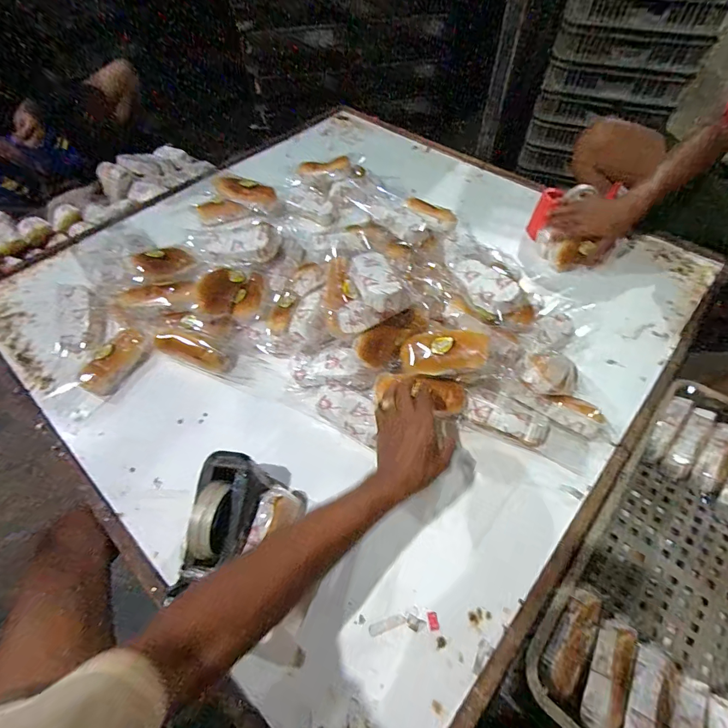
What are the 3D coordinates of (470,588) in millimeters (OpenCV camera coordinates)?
(145, 305, 535)

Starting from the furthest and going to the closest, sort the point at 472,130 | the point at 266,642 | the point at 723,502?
the point at 472,130 > the point at 723,502 > the point at 266,642

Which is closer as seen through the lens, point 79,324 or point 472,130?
point 79,324

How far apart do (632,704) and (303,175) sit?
1.129 metres

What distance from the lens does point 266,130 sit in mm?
1492

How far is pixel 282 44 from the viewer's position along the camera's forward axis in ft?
4.276

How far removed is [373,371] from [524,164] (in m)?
1.187

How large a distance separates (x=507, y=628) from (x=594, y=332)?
0.543 m

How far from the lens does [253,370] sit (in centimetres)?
72.8

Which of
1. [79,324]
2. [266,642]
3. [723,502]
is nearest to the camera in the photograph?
[266,642]

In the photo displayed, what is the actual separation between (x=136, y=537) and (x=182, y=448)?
14.1 cm

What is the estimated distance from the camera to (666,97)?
3.747ft

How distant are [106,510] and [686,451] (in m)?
0.935

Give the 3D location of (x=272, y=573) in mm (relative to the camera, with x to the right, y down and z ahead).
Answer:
(-83, 189, 356)

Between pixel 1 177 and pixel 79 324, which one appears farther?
pixel 1 177

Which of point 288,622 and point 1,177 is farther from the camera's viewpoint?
point 1,177

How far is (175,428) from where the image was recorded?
2.206 ft

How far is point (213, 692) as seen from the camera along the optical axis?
44.9cm

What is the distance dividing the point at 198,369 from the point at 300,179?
0.564m

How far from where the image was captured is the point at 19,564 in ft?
1.714

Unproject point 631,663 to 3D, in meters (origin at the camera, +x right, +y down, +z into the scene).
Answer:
(0.352, 0.395, 0.520)

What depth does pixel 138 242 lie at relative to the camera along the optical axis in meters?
0.900

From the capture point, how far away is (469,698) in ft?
1.517
